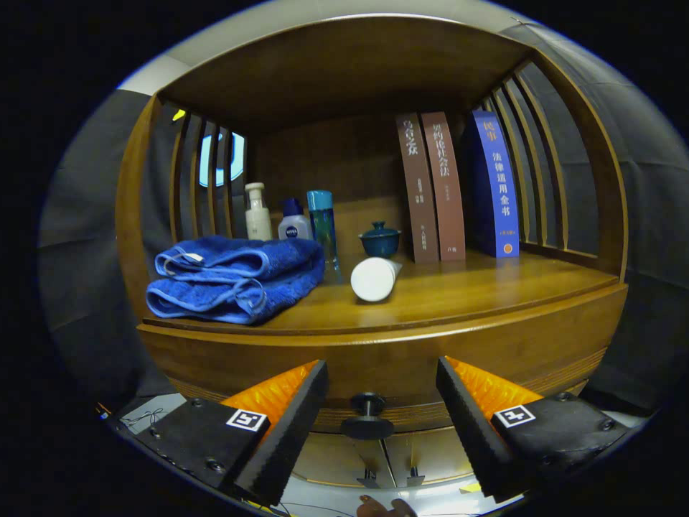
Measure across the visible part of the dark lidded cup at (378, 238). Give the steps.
Physical size ≈ 6.4 cm
Opposite edges: (359, 237), (399, 241)
Apparent size = √((399 - 359)² + (241 - 237)²) = 40 px
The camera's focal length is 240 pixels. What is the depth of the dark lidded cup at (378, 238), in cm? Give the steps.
Depth = focal length × physical size / apparent size = 240 × 6.4 / 40 = 38.4 cm
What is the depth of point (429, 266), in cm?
30.7
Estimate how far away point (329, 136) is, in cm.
44.1
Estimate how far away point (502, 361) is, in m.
0.138
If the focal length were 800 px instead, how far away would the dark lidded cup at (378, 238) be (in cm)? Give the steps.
Depth = focal length × physical size / apparent size = 800 × 6.4 / 40 = 128.0 cm
